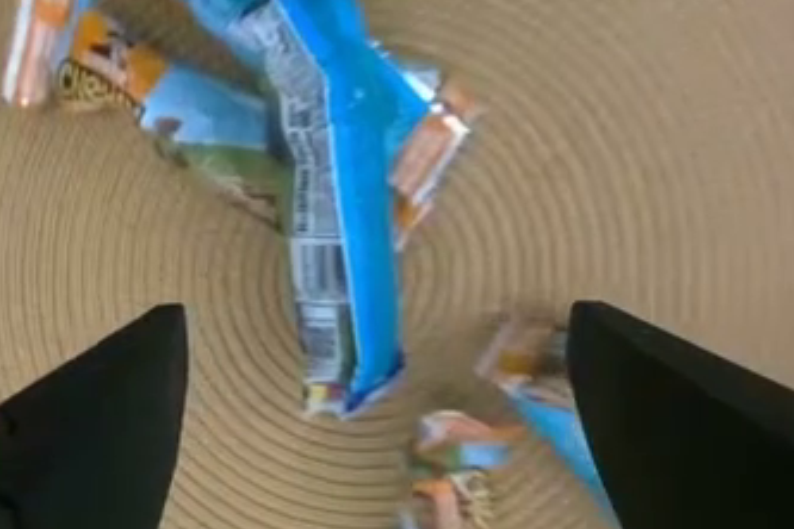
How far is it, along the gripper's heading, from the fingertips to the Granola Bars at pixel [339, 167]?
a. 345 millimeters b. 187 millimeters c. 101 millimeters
c
